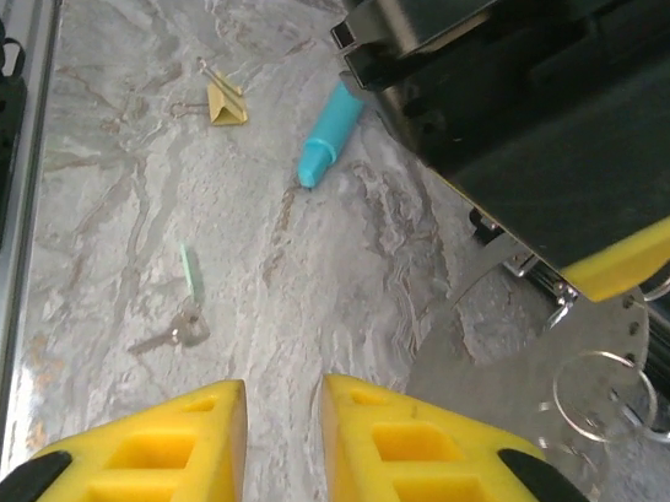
<question>Sideways move to line up with the rail at pixel (9,231), please. (in cm)</question>
<answer>Left 20.2 centimetres</answer>
<question>What lateral correction lines the TCP up with the silvery key at pixel (178,329)? (in cm)</question>
<answer>Left 6.9 centimetres</answer>
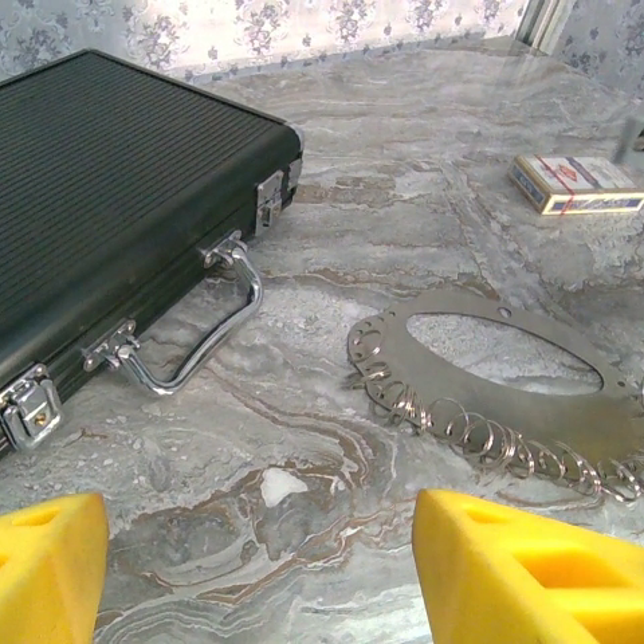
<question>Sideways move to line up with the small card box at pixel (580,184), please. (in cm)</question>
<answer>Right 25.4 centimetres</answer>
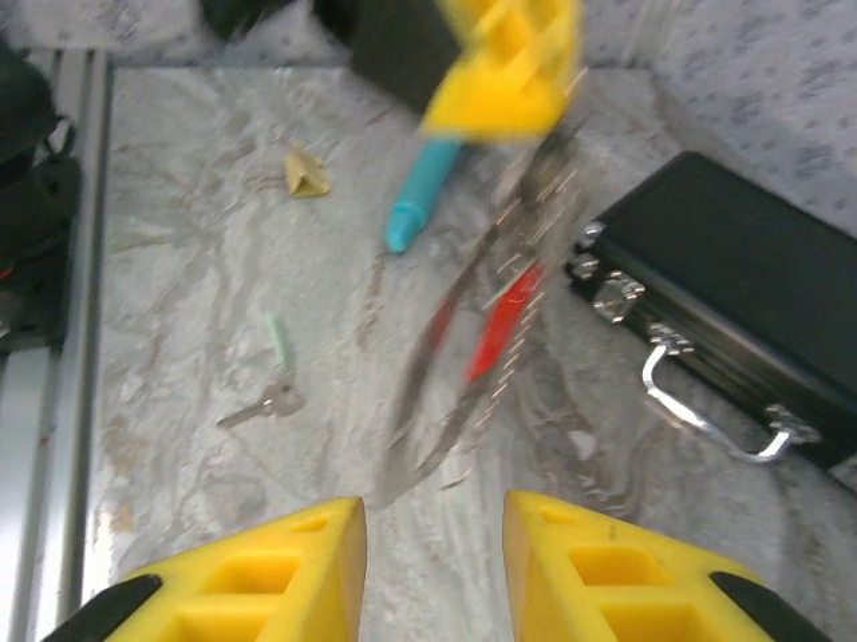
<question>Sideways move to line up with the small yellow scrap at pixel (304,173), please. (in cm)</question>
<answer>Left 10.9 centimetres</answer>
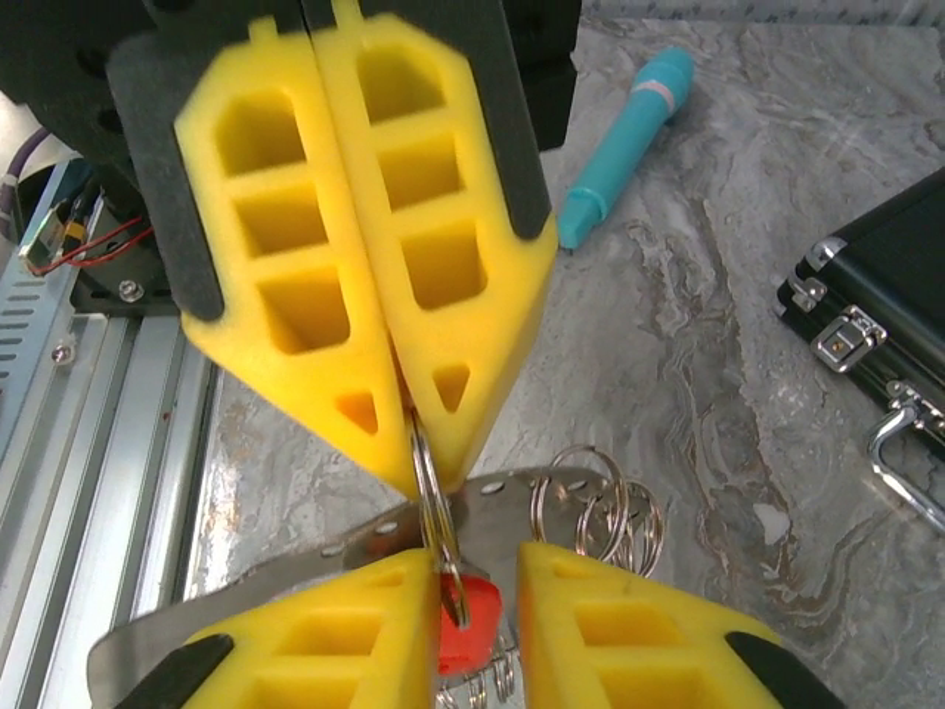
<question>Sideways move to line up with the black case at pixel (873,288), please. (in cm)</question>
<answer>Right 22.1 centimetres</answer>
